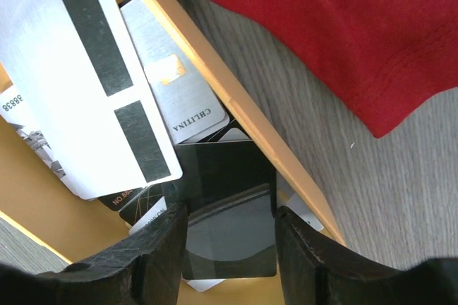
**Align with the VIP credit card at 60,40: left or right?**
Left

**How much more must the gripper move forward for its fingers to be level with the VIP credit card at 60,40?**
27 mm

